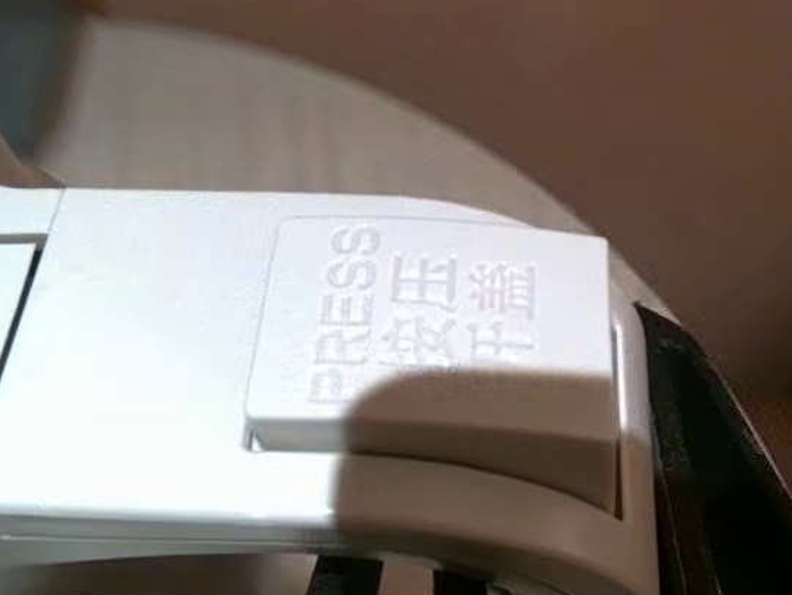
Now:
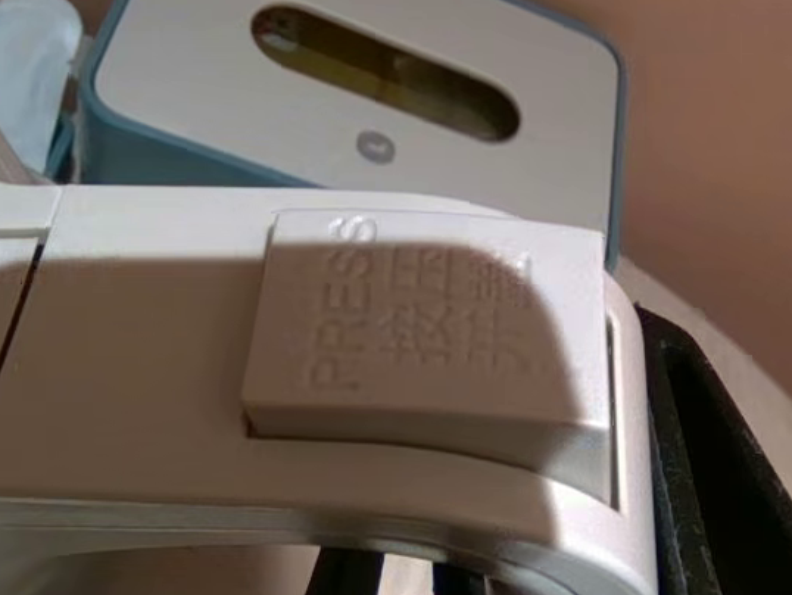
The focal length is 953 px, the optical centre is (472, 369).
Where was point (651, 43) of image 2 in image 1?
out of view
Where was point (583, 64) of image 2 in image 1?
out of view
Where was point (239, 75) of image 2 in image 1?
out of view
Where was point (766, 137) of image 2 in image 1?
out of view
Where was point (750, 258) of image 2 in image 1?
out of view
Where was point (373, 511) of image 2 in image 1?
on the gripper
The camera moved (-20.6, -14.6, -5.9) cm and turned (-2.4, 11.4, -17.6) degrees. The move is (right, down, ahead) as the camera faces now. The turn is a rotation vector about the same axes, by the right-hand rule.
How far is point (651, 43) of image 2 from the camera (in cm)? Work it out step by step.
Same point in image 1: out of view, so can't triangulate
Estimated depth ≈ 34.4 cm
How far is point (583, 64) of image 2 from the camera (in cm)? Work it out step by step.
Same point in image 1: out of view, so can't triangulate
Estimated depth ≈ 31.1 cm
